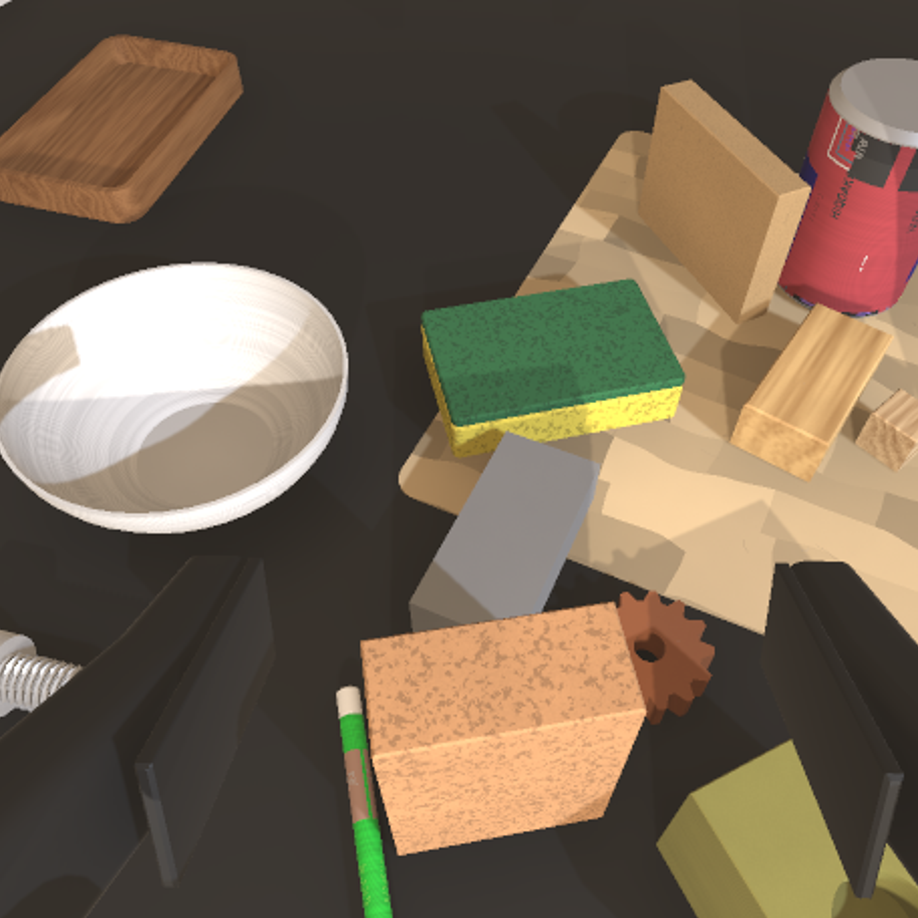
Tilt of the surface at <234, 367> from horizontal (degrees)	40°
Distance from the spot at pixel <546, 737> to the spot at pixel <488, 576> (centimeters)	11 centimeters
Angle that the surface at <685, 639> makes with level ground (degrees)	0°
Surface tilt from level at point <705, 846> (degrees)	90°
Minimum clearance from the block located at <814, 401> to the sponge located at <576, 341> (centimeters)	3 centimeters
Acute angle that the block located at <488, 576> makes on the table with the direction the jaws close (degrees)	67°
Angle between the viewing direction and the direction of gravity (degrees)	38°
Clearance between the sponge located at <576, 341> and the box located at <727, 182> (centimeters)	5 centimeters
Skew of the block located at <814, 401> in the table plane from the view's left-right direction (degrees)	54°
